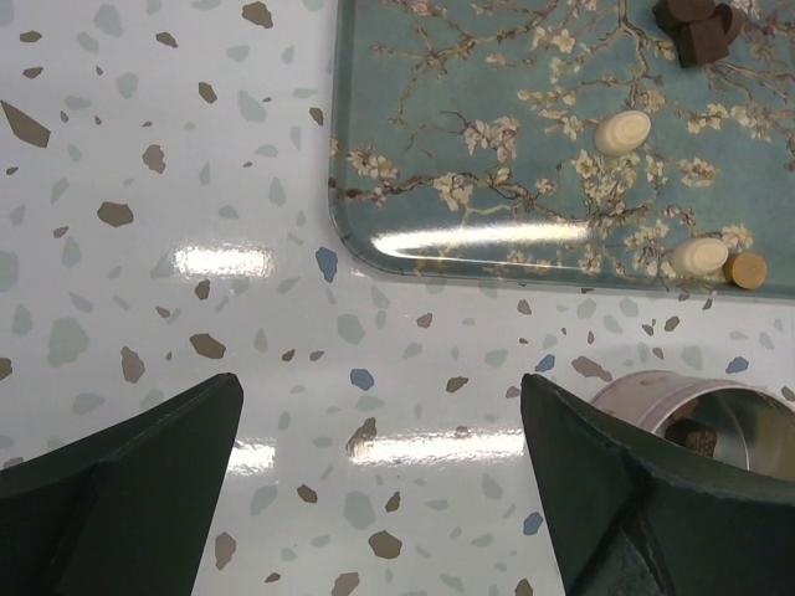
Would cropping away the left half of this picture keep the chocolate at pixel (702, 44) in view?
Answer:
yes
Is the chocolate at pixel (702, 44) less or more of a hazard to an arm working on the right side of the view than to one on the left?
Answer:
more
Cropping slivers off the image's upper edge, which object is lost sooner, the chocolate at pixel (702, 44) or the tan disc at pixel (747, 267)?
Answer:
the chocolate
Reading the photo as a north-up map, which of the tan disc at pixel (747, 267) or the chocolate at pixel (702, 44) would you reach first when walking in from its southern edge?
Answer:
the tan disc
